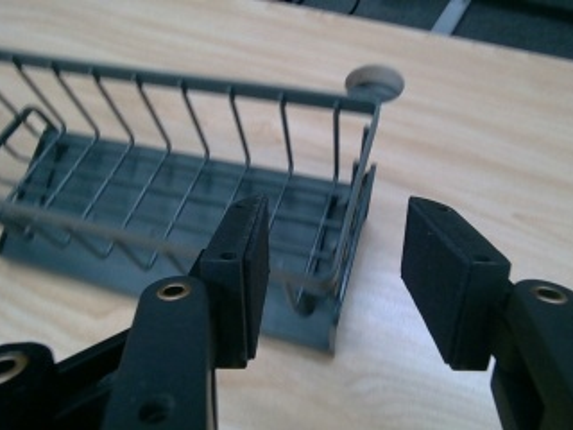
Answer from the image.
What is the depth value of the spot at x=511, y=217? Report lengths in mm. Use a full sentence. The spot at x=511, y=217 lies at roughly 247 millimetres from the camera.
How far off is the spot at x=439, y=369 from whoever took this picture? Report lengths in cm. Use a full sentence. Measured from the camera, the spot at x=439, y=369 is 20.5 centimetres away.
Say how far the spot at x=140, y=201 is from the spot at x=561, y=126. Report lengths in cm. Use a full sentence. The direct distance between the spot at x=140, y=201 and the spot at x=561, y=126 works out to 30.6 centimetres.
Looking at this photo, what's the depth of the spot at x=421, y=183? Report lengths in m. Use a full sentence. The range from the camera to the spot at x=421, y=183 is 0.269 metres.
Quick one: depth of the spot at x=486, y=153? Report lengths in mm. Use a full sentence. Relative to the camera, the spot at x=486, y=153 sits at a depth of 277 millimetres.
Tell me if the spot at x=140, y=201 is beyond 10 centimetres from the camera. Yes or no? yes
